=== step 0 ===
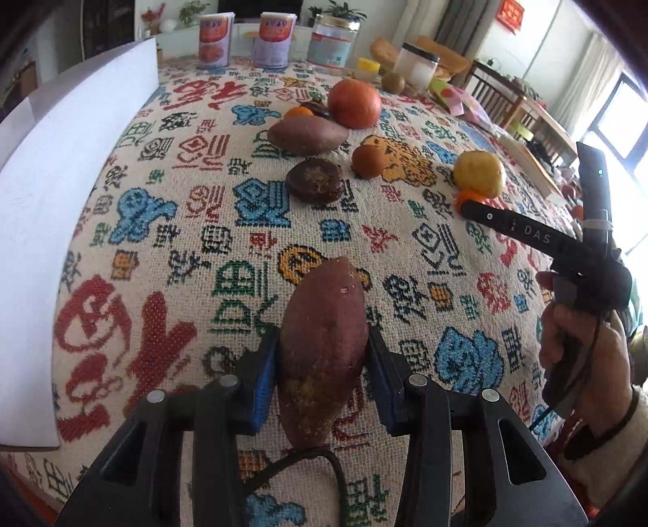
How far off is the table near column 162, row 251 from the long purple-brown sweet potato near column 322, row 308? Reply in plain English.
The direct distance between the long purple-brown sweet potato near column 322, row 308 and the table near column 162, row 251 works out to 11.9 centimeters.

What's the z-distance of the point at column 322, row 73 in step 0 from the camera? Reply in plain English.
The point at column 322, row 73 in step 0 has a depth from the camera of 37.8 centimeters.

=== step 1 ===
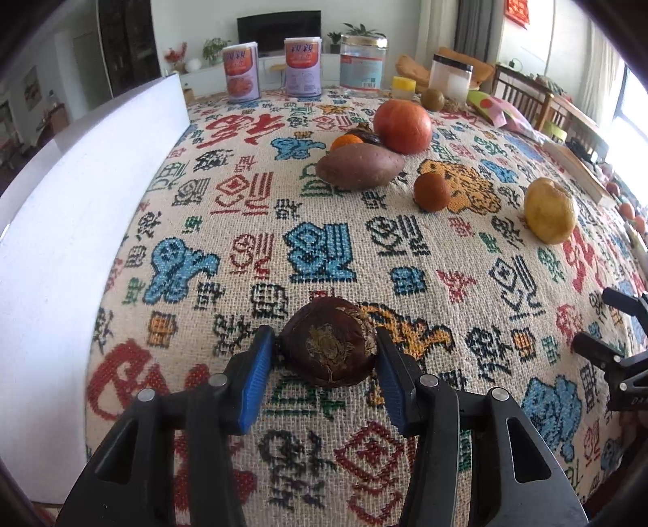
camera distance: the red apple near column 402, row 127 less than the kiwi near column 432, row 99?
Yes

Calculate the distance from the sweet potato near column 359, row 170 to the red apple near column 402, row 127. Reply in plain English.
The estimated distance from the red apple near column 402, row 127 to the sweet potato near column 359, row 170 is 9.7 centimeters.

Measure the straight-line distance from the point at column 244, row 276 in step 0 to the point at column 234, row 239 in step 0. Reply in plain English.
The Euclidean distance from the point at column 244, row 276 in step 0 to the point at column 234, row 239 in step 0 measures 2.9 centimeters.

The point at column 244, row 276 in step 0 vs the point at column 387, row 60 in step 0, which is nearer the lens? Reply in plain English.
The point at column 244, row 276 in step 0 and the point at column 387, row 60 in step 0 differ in depth, and the closer of them is the point at column 244, row 276 in step 0.

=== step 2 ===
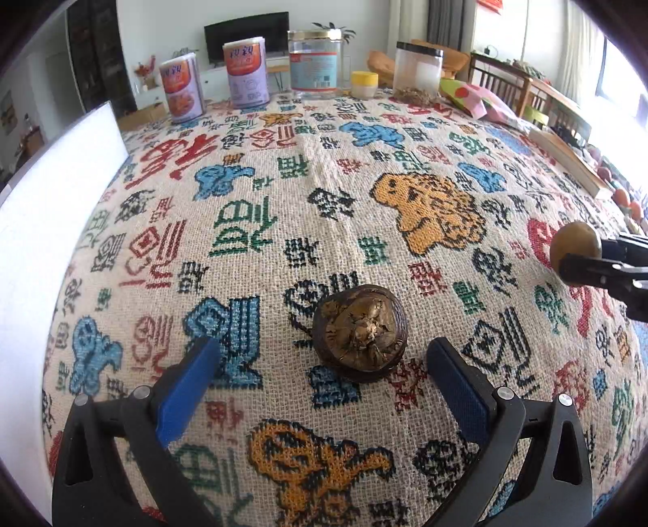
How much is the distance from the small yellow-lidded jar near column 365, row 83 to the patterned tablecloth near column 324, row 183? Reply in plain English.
Taking depth into account, the small yellow-lidded jar near column 365, row 83 and the patterned tablecloth near column 324, row 183 are 28.3 centimeters apart.

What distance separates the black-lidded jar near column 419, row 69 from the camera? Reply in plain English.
Along the camera's viewing axis, the black-lidded jar near column 419, row 69 is 30.1 centimeters out.

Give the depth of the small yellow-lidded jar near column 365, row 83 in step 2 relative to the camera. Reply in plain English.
The small yellow-lidded jar near column 365, row 83 in step 2 is at a depth of 32.6 centimeters.

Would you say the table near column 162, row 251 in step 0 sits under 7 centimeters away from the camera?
No

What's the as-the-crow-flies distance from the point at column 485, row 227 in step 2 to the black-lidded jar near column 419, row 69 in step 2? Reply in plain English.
The distance separating the point at column 485, row 227 in step 2 and the black-lidded jar near column 419, row 69 in step 2 is roughly 34.0 centimeters.

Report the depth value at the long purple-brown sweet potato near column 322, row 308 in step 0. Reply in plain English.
From where the picture was taken, the long purple-brown sweet potato near column 322, row 308 in step 0 is about 10.2 centimeters away.

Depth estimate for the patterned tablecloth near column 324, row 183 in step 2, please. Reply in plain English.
The z-distance from the camera to the patterned tablecloth near column 324, row 183 in step 2 is 18.9 centimeters.

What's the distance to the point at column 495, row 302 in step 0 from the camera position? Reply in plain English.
The point at column 495, row 302 in step 0 lies at roughly 18.3 centimeters from the camera.

